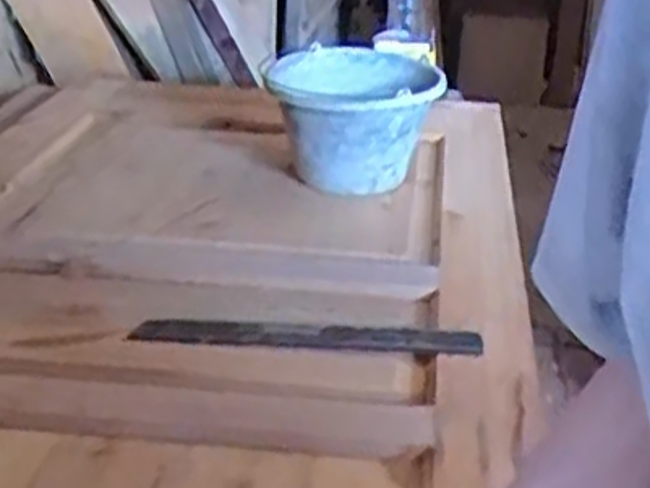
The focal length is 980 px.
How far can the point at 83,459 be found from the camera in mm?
862

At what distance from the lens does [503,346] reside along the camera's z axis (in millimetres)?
1026

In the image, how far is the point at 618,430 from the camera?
461mm

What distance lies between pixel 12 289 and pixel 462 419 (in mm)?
559

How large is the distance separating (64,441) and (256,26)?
75.54 inches

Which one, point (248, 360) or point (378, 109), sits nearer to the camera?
point (248, 360)

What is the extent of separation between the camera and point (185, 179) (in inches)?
58.52

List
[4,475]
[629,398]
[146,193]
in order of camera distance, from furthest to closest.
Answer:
1. [146,193]
2. [4,475]
3. [629,398]

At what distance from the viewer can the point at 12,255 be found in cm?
125.0

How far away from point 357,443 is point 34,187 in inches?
30.23

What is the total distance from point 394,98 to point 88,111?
2.478ft

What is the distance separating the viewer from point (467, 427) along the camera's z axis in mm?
907

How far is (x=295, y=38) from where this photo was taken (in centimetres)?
289.3

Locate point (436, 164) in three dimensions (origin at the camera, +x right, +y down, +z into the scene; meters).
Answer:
(0.184, -0.131, 1.612)

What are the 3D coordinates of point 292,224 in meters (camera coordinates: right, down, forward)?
(-0.045, -0.027, 1.383)

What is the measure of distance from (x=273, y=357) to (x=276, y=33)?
185.3cm

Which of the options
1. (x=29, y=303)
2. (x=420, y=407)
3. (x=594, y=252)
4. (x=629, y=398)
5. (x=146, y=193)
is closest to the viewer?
(x=594, y=252)

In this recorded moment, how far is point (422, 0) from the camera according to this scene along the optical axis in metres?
2.64

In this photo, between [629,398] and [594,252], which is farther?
[629,398]

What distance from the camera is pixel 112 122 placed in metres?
1.83

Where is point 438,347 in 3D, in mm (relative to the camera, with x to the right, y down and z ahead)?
(120, 109, 1035)

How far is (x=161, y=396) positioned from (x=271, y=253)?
36.7 cm

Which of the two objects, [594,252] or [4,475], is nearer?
[594,252]
